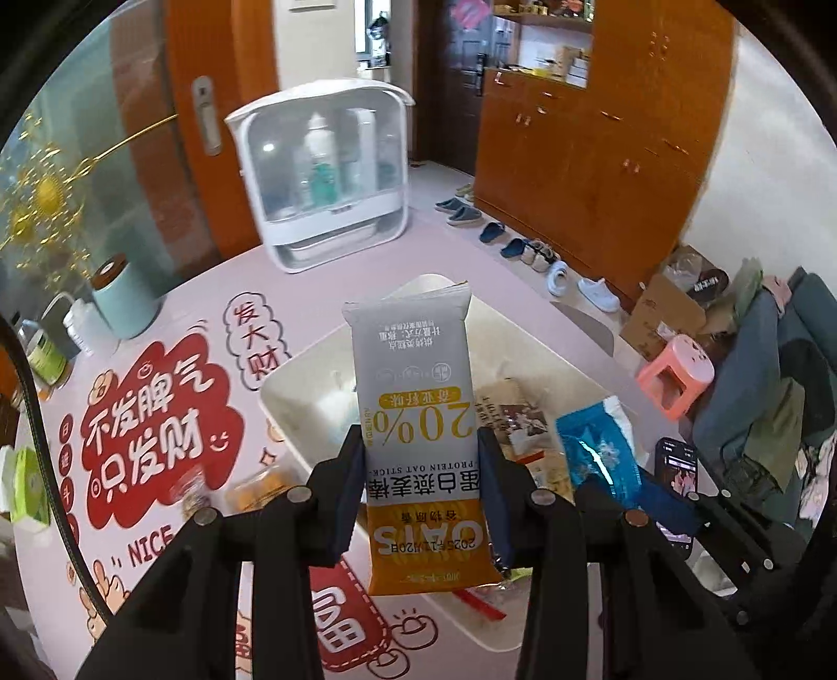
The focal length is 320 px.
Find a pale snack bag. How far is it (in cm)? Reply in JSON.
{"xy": [428, 536], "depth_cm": 10.0}
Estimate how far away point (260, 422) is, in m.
0.351
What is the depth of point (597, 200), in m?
1.369
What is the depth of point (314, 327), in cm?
44.6
